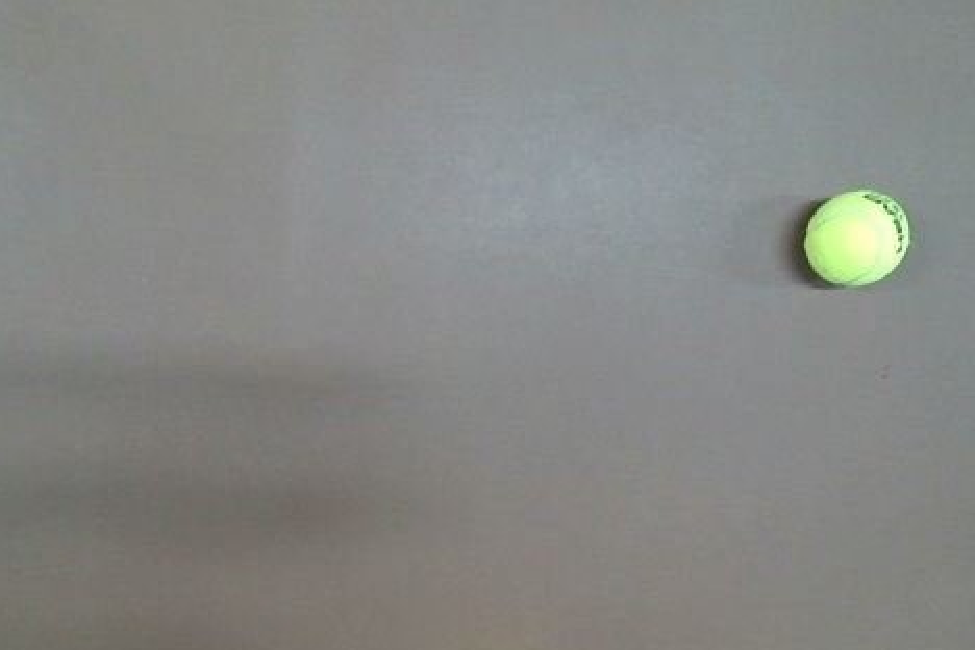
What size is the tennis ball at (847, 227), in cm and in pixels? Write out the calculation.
True span ≈ 6.5 cm
Edges: (824, 204), (890, 270)
Span in the image = √((890 - 824)² + (270 - 204)²) = 93 px
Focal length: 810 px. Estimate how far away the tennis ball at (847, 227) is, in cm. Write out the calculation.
Depth = focal length · true span / span in the image = 810 · 6.5 / 93 = 56.6 cm
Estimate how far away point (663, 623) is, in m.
0.672
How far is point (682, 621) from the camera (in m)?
0.671
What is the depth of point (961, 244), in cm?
60.4
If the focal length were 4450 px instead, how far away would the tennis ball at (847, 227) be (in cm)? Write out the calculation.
Depth = focal length · true span / span in the image = 4450 · 6.5 / 93 = 311.0 cm
